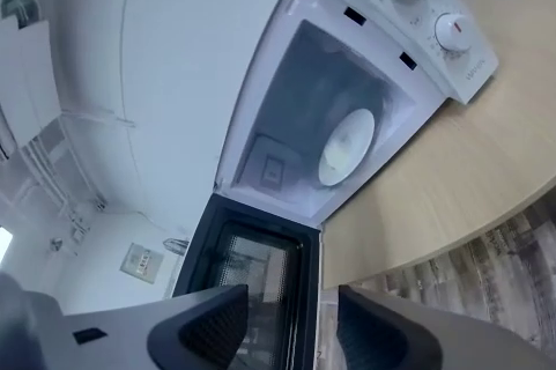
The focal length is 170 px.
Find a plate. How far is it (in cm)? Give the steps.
Pixel: (346, 145)
Edges: (327, 185), (366, 108)
Size in pixels = sqrt((366 - 327)^2 + (185 - 108)^2) = 86 px
True size ≈ 15.0 cm
Depth = focal length * true size / size in pixels = 170 * 15.0 / 86 = 29.7 cm
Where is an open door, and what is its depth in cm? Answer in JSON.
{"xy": [258, 302], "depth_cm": 25.3}
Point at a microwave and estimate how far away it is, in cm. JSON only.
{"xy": [384, 56], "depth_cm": 15.1}
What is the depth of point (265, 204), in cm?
33.6
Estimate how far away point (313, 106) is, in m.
0.425
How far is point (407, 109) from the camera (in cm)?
19.6
